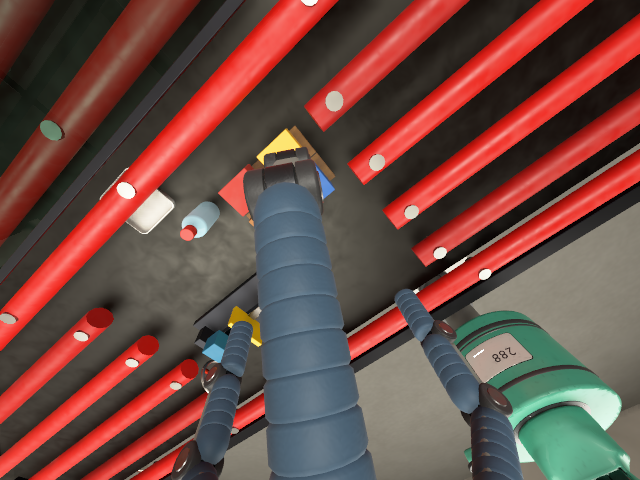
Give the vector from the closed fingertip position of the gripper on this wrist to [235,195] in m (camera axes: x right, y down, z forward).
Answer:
(-0.186, -0.123, 0.389)

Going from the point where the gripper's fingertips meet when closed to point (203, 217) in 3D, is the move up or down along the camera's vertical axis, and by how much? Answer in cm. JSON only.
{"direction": "up", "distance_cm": 7.4}

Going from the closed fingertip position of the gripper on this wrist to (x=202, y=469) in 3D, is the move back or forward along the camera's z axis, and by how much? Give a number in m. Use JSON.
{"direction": "back", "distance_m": 0.065}

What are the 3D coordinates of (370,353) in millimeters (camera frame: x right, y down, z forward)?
(167, 374, 828)

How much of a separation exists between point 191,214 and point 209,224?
1.73 inches

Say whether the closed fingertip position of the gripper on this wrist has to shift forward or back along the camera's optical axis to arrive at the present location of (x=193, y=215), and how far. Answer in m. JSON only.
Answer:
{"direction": "forward", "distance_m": 0.386}

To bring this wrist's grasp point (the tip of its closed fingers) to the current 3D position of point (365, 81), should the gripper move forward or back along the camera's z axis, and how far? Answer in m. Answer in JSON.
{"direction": "forward", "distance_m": 0.315}

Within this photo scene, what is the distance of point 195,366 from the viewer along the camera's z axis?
85.4 cm

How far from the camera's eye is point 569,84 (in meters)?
0.52

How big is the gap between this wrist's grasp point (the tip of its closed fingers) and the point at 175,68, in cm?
47.1

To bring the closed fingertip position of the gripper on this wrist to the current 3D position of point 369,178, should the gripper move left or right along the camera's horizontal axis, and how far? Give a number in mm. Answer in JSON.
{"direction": "right", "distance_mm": 118}

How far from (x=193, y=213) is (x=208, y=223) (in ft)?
0.12

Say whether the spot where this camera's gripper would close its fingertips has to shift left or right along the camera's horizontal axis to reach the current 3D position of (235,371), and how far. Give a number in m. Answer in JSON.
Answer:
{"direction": "left", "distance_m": 0.049}

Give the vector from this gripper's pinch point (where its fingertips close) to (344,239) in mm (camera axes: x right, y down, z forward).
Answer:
(75, -24, 563)

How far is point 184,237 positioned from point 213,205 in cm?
14.1

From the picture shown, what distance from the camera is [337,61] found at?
0.55 m

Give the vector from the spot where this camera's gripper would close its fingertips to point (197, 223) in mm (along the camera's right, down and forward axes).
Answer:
(-269, -59, 383)

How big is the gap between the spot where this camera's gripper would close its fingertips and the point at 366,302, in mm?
718

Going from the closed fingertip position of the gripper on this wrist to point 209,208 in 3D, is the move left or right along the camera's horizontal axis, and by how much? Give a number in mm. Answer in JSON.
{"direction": "left", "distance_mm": 270}

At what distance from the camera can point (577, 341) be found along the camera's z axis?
7.685 feet
